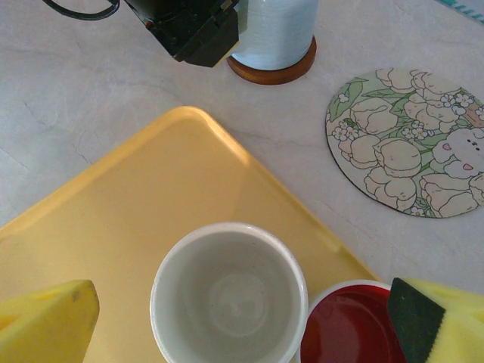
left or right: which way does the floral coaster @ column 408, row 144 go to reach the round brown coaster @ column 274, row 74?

Left

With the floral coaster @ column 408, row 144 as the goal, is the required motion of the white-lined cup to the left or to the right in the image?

Right

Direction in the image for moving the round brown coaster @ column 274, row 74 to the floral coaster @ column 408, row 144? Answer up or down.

Down

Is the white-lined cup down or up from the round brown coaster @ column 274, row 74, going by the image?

Down

